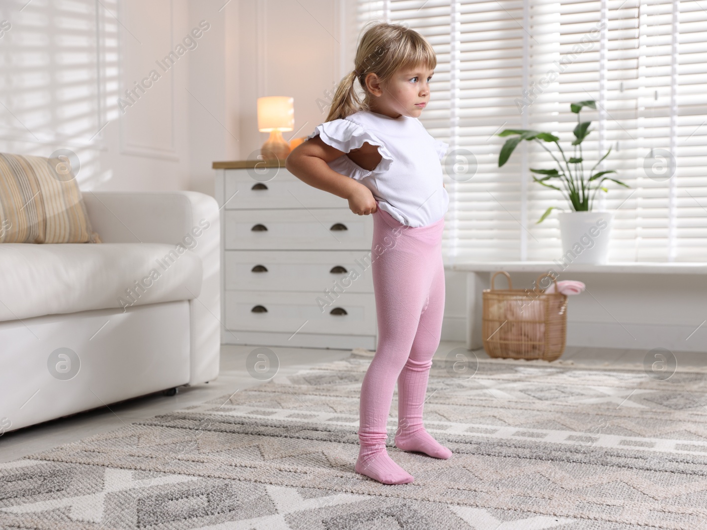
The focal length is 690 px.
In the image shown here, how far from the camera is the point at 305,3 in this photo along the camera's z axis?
136 inches

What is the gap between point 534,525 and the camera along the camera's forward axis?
1020 mm

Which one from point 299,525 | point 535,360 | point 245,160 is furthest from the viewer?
point 245,160

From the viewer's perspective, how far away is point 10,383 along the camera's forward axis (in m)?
1.48

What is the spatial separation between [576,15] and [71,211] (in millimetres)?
2332

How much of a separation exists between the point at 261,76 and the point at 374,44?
2425mm

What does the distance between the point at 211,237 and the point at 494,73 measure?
5.81 ft

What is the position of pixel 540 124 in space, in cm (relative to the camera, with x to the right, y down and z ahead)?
(87, -65, 318)

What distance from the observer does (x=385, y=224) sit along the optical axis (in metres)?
1.26

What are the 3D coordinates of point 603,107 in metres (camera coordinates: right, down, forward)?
(1.12, -0.71, 3.07)

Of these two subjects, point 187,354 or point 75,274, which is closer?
point 75,274

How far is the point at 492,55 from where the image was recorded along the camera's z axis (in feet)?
10.6

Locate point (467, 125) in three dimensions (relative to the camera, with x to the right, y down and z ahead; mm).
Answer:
(539, -659, 3257)

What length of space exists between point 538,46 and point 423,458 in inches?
94.3

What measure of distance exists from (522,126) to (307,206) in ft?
3.57

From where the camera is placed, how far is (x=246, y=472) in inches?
50.2

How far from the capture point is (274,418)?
5.56 feet

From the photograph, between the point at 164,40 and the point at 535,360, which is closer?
the point at 535,360

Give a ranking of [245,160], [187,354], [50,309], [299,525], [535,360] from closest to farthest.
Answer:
[299,525], [50,309], [187,354], [535,360], [245,160]

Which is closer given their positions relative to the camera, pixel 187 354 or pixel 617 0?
pixel 187 354

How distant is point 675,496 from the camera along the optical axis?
1132mm

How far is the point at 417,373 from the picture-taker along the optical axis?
139 centimetres

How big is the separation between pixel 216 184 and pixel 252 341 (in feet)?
2.37
